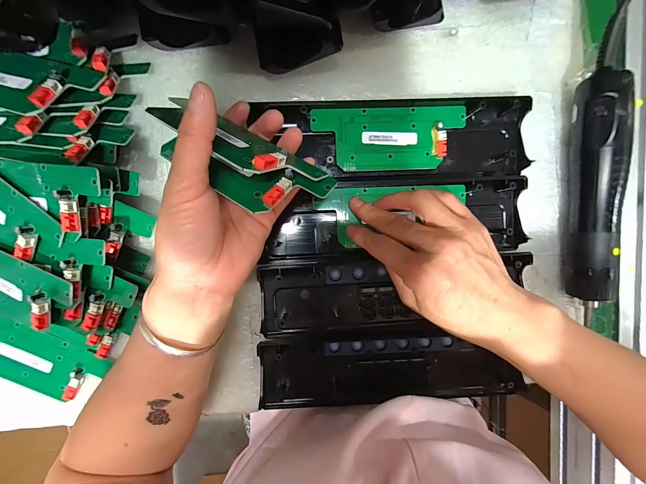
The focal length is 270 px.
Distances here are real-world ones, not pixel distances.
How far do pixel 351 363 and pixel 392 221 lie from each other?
14.4 cm

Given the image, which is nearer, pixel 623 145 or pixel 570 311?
pixel 623 145

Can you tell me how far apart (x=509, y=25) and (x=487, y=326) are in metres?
0.273

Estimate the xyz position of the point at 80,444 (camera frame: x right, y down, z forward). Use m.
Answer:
(-0.181, 0.151, 0.203)

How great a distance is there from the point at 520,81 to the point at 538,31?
47mm

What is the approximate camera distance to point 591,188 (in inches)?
9.50

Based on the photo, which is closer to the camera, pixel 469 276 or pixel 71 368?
pixel 469 276

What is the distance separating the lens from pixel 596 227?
0.242m

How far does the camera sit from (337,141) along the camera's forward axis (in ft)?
0.790

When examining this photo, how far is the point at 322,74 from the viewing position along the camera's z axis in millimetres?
247

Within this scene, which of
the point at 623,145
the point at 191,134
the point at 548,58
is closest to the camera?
the point at 191,134

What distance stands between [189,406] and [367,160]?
249 mm

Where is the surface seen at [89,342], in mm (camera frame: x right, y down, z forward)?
(-204, 88, 237)

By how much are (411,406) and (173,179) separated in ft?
0.790

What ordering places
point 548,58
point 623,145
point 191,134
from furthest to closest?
point 548,58, point 623,145, point 191,134

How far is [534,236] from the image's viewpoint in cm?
26.9

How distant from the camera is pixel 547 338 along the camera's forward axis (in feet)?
0.591

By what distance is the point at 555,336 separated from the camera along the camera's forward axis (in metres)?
0.179

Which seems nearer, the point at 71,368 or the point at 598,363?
the point at 598,363

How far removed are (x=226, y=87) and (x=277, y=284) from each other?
183 millimetres

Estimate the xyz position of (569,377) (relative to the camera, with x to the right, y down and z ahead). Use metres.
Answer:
(0.163, 0.090, 0.180)

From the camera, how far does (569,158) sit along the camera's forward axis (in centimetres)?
25.4

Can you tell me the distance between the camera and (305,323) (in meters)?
0.258
